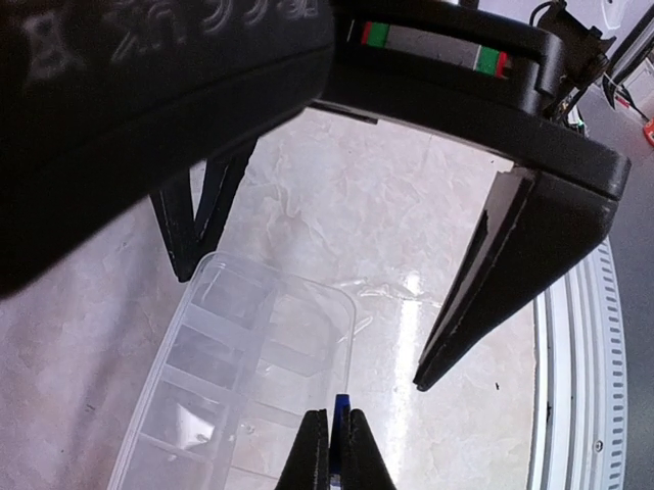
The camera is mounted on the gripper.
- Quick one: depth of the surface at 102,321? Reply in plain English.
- The z-distance from the camera to the surface at 102,321 is 191 mm.
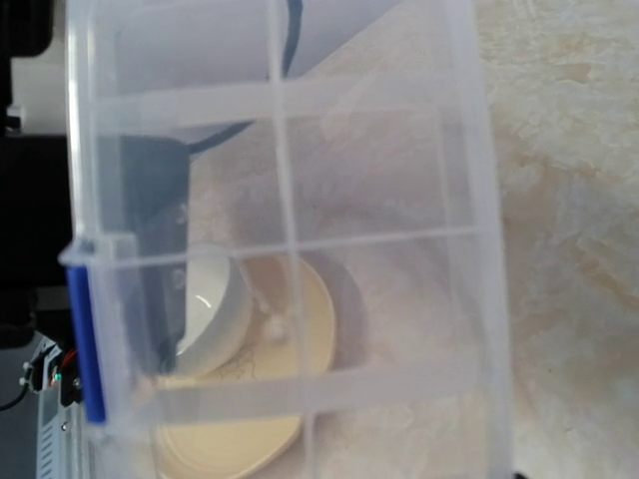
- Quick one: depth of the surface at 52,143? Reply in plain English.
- The z-distance from the camera to the surface at 52,143 is 143 mm.
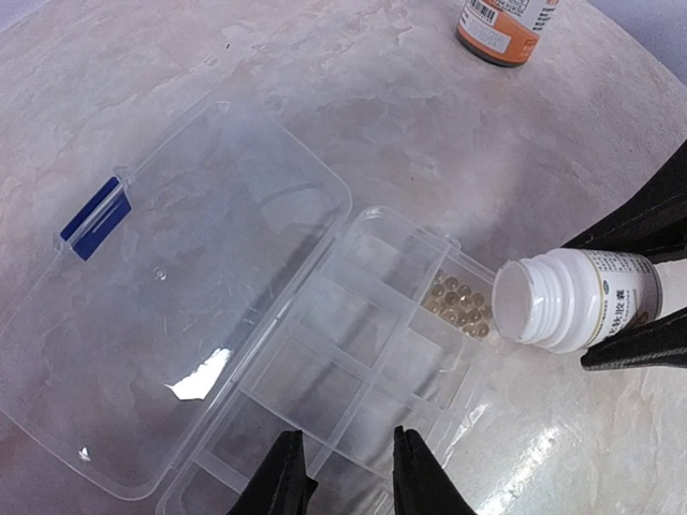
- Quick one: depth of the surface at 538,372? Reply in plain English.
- The z-distance from the camera to the surface at 538,372 is 131 mm.
